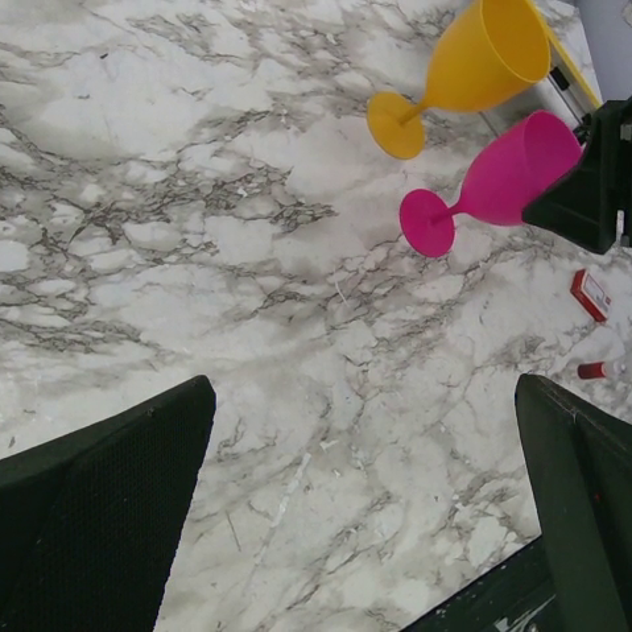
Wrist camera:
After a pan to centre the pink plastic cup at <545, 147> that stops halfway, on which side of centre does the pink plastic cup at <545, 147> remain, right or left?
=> Right.
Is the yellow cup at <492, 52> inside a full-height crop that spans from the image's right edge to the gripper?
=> Yes.
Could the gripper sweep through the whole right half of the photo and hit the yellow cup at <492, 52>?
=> Yes.
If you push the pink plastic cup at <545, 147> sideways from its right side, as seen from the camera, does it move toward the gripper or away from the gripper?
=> Toward the gripper.
